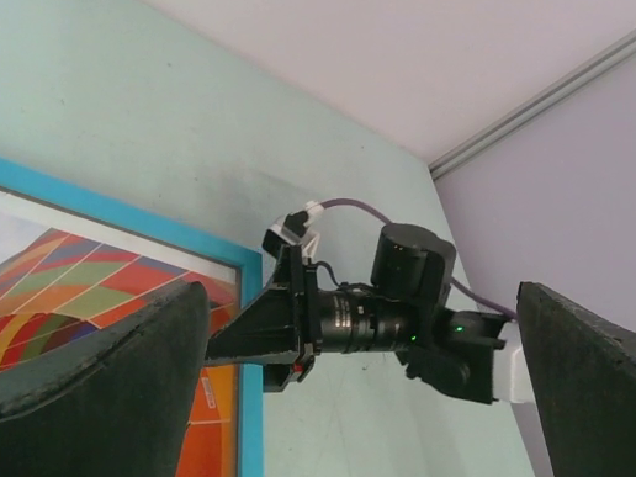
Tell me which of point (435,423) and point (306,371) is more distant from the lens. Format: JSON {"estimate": "point (435,423)"}
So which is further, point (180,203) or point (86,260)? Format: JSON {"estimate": "point (180,203)"}
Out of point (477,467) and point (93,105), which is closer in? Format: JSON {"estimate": "point (93,105)"}
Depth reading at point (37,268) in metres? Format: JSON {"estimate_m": 0.419}
